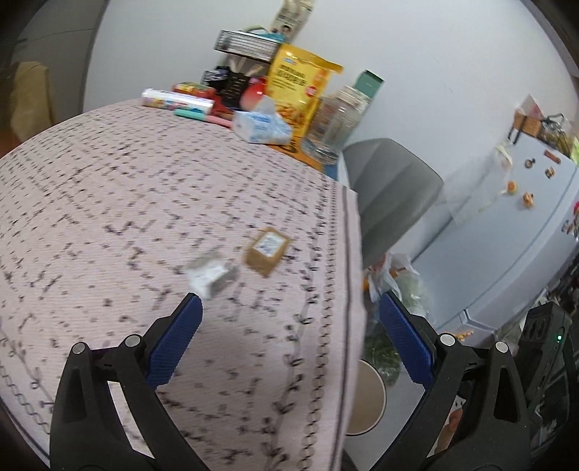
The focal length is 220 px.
Of the spot at column 168, row 311 and the spot at column 353, row 324, which has the smaller depth?
the spot at column 168, row 311

Of the two, the spot at column 450, row 246 and the spot at column 140, row 182, which is closest to the camera?
the spot at column 140, row 182

Tell me the distance from the camera to the spot at column 178, row 63. No need to be exact.
31 in

How much is the distance from the spot at column 353, row 324 to the spot at column 168, row 311? No need to be exact.
8 in

Now find how far the spot at column 453, row 342 is from the spot at column 140, row 182. No need to be exact.
13 in

Which one is closer to the lens, the spot at column 434, row 223 or the spot at column 453, row 342, in this image?
the spot at column 453, row 342

